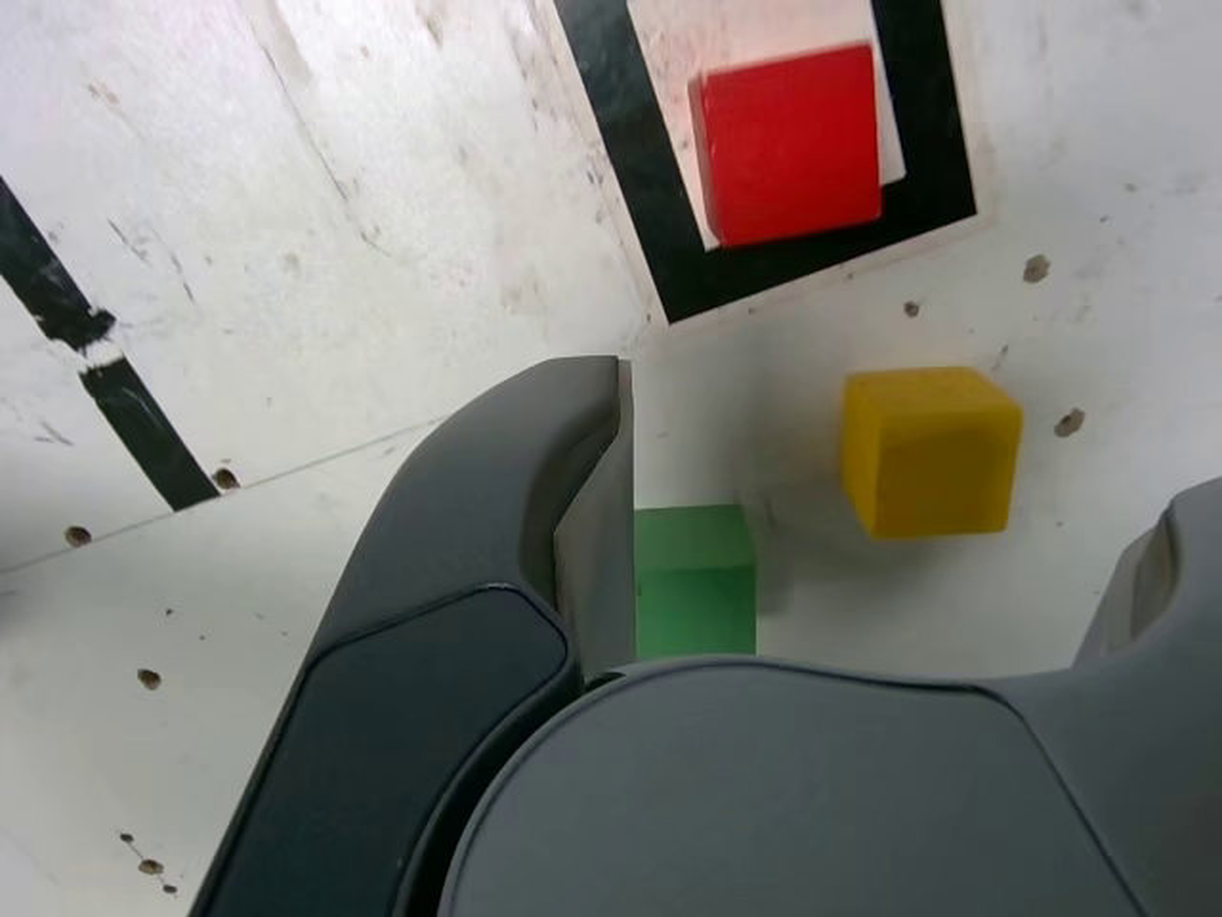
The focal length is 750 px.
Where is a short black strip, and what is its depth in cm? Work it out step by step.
Location: (146, 430)
Edges: (102, 367), (194, 503)
Apparent span = sqrt((194 - 102)^2 + (503 - 367)^2) = 164 px
True span ≈ 5.5 cm
Distance from the camera = focal length * true span / apparent span = 750 * 5.5 / 164 = 25.2 cm
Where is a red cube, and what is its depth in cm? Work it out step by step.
Location: (787, 128)
Edges: (701, 160), (876, 132)
Apparent span = sqrt((876 - 701)^2 + (160 - 132)^2) = 177 px
True span ≈ 4.1 cm
Distance from the camera = focal length * true span / apparent span = 750 * 4.1 / 177 = 17.4 cm
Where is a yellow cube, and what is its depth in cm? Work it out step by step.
Location: (930, 434)
Edges: (842, 452), (1016, 452)
Apparent span = 1016 - 842 = 174 px
True span ≈ 5.1 cm
Distance from the camera = focal length * true span / apparent span = 750 * 5.1 / 174 = 22.0 cm
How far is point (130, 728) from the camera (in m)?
0.315
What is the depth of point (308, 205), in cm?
22.4
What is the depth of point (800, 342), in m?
0.238
